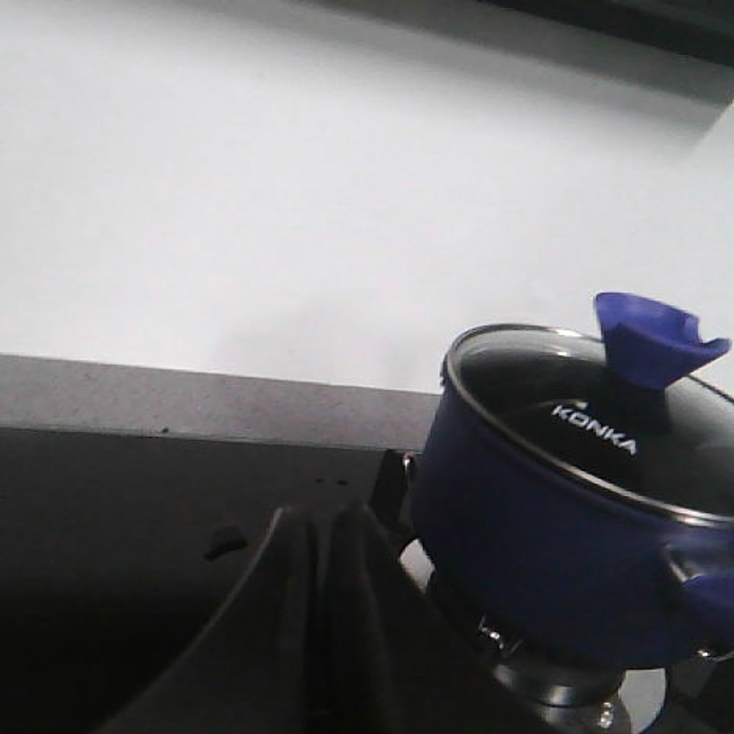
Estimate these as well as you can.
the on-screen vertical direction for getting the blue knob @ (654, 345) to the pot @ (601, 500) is down
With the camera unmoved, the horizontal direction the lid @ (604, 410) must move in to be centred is left.
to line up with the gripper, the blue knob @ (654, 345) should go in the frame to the left.
